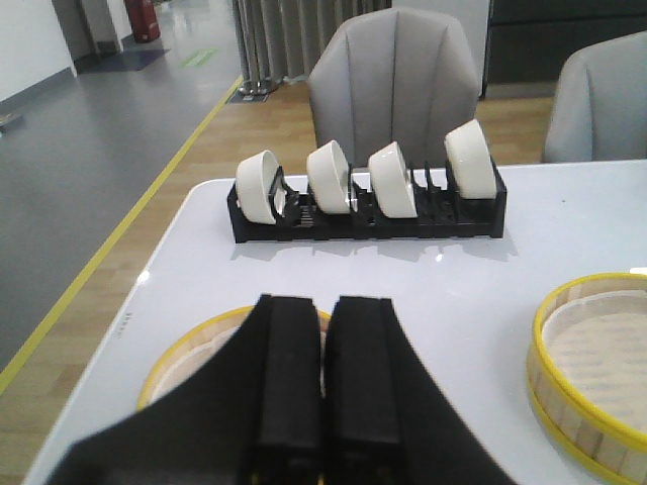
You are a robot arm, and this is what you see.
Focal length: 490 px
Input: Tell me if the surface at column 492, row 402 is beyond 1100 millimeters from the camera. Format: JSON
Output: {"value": false}
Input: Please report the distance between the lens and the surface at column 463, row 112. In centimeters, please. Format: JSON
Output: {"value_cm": 136.2}
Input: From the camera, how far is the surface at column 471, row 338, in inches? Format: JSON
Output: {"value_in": 22.2}
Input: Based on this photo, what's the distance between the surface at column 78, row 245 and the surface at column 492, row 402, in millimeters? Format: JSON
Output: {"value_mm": 2210}
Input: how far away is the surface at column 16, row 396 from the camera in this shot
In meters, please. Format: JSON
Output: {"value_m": 1.581}
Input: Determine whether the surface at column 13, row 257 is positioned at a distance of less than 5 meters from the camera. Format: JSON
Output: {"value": true}
